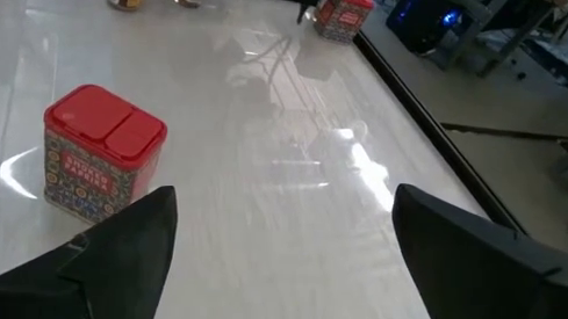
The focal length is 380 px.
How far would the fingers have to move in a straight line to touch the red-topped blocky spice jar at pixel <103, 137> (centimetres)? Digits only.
15.4

